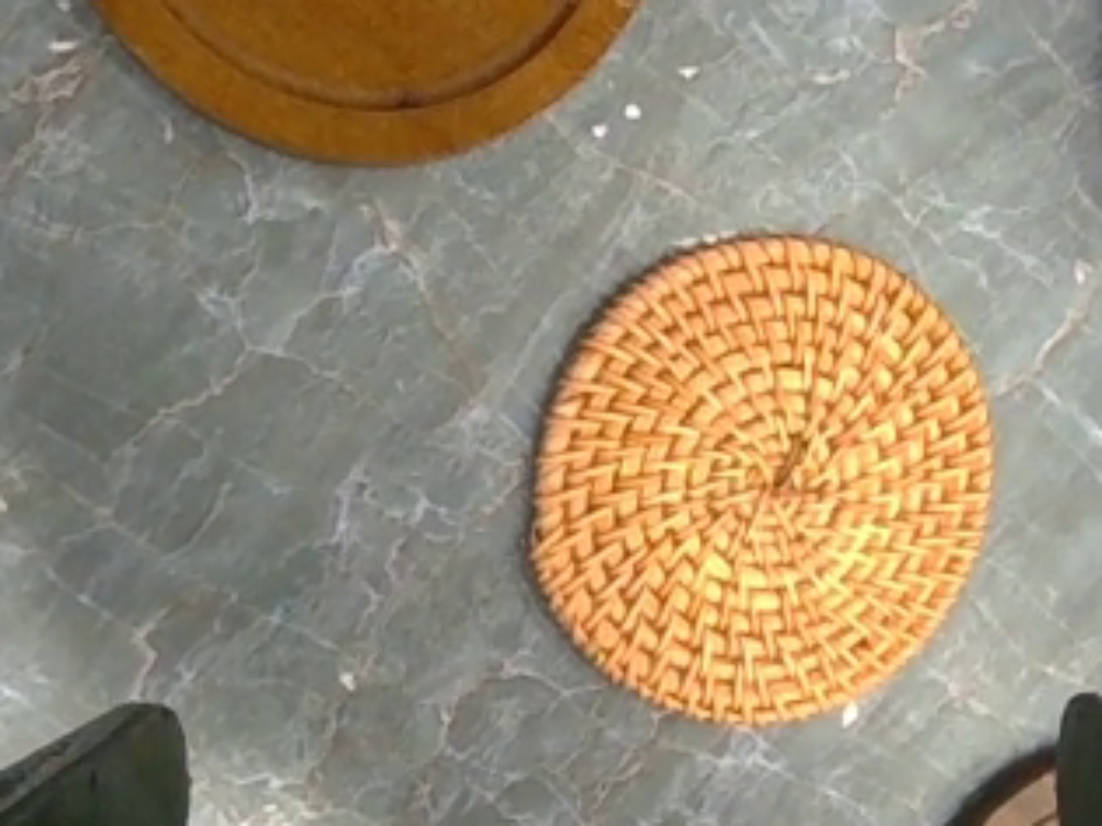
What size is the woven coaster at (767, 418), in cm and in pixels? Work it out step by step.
True span: about 9.8 cm
Opposite edges: (733, 723), (794, 241)
Apparent span = sqrt((794 - 733)^2 + (723 - 241)^2) = 486 px
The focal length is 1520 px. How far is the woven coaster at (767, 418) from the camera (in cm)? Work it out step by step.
Distance from the camera = focal length * true span / apparent span = 1520 * 9.8 / 486 = 30.7 cm
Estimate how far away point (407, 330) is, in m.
0.284
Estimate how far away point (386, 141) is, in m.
0.267
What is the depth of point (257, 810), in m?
0.293
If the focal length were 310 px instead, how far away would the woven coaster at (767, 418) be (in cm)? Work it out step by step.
Distance from the camera = focal length * true span / apparent span = 310 * 9.8 / 486 = 6.3 cm
